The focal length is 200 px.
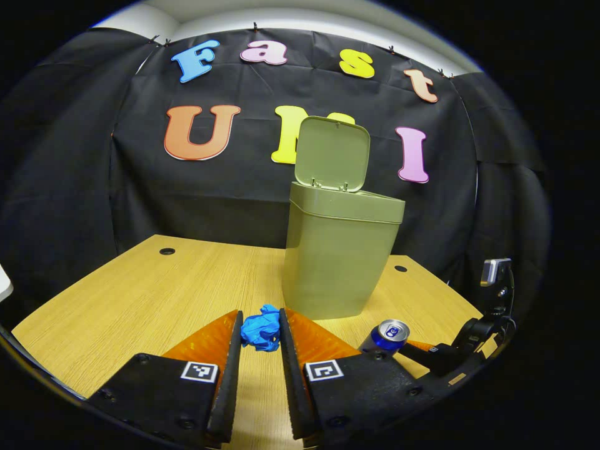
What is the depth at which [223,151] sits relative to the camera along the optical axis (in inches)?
26.29

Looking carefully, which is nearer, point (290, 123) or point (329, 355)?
point (329, 355)

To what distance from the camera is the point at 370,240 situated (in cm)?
31.7

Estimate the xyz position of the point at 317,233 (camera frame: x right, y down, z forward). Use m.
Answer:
(0.027, 0.014, 0.299)

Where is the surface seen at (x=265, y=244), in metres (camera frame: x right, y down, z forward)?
(-0.135, 0.087, 0.786)

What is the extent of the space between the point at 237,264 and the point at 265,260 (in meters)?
0.100

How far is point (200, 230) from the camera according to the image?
707 mm

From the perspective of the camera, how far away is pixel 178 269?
0.454m

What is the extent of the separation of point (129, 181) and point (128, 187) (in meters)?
0.031

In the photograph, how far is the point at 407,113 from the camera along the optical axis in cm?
72.9

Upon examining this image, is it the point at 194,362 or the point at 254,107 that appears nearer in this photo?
the point at 194,362

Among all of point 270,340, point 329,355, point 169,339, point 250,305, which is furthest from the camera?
point 250,305

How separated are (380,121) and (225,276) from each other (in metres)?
0.928

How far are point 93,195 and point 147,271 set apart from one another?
18.71 inches

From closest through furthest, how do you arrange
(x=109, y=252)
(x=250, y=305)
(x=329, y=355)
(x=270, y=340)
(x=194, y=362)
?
(x=194, y=362) → (x=329, y=355) → (x=270, y=340) → (x=250, y=305) → (x=109, y=252)

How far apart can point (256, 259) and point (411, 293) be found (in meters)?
0.507

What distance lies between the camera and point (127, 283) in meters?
0.317

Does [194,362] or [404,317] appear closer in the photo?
[194,362]

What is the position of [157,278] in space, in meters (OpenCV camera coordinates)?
(-0.343, 0.150, 0.380)

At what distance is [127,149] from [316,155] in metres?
0.747

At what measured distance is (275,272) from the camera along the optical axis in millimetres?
550

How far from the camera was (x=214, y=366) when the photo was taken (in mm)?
57

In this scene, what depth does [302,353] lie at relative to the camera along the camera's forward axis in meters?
0.083
